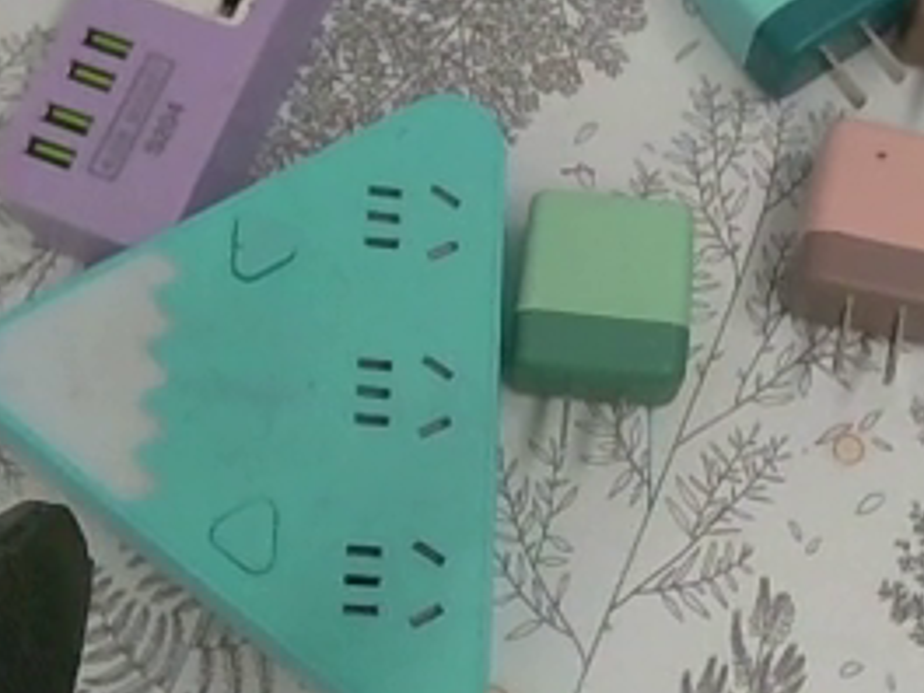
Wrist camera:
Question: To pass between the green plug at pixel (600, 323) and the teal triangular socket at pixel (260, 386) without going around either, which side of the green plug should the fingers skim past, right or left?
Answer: left

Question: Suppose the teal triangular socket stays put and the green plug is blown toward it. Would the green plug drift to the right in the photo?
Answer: no

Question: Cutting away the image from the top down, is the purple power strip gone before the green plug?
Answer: yes

